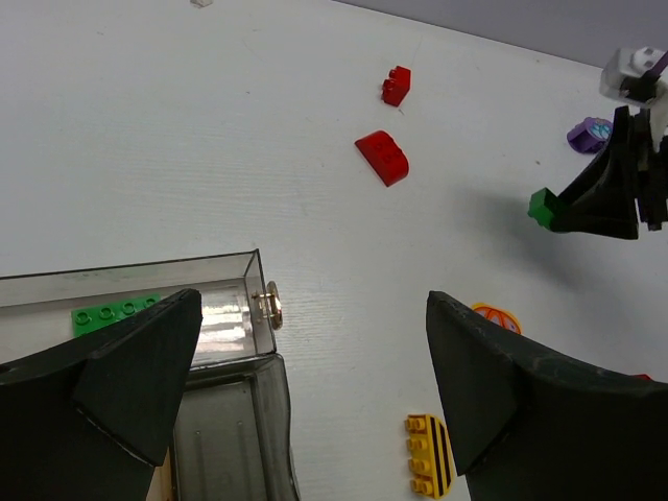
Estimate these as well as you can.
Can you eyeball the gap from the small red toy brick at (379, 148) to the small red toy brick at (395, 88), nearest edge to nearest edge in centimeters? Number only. 6.3
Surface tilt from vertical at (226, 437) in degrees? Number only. 89
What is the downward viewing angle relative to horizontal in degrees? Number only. 61
